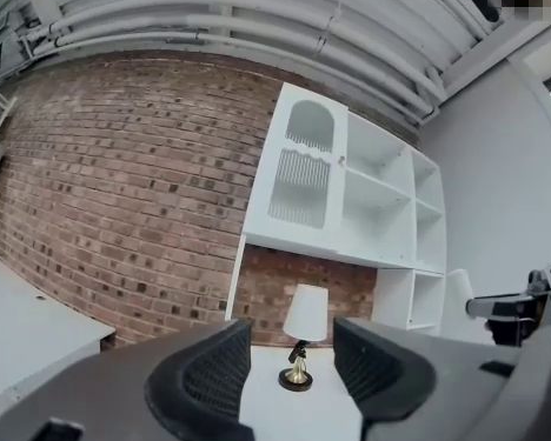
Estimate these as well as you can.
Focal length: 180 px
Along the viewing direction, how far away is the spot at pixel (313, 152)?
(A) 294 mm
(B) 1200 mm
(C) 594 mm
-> C
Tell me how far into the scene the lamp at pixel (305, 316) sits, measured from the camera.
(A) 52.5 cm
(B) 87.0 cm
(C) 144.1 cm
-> A
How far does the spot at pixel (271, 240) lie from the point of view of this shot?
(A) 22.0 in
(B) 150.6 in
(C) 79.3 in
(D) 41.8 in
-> A
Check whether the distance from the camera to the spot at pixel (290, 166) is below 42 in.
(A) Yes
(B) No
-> A
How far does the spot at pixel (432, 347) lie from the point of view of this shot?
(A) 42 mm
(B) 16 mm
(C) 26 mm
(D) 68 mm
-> A
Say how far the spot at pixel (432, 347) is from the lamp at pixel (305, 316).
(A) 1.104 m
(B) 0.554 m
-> B
